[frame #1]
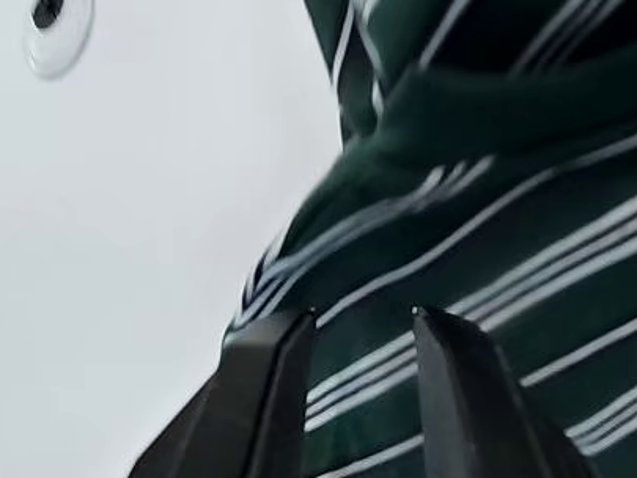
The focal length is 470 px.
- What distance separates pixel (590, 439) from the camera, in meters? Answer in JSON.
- {"value_m": 0.11}
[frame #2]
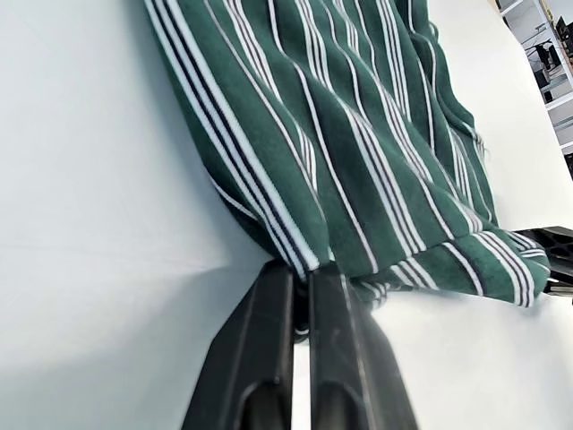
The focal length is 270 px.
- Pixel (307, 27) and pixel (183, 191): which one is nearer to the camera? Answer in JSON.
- {"value": "pixel (183, 191)"}
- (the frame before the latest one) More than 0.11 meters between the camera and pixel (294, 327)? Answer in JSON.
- {"value": false}
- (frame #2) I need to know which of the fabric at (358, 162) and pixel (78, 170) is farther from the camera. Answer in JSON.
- {"value": "fabric at (358, 162)"}
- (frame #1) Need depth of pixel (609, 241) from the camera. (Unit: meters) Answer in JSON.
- {"value_m": 0.11}
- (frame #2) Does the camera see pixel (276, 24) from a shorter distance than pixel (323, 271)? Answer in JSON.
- {"value": false}
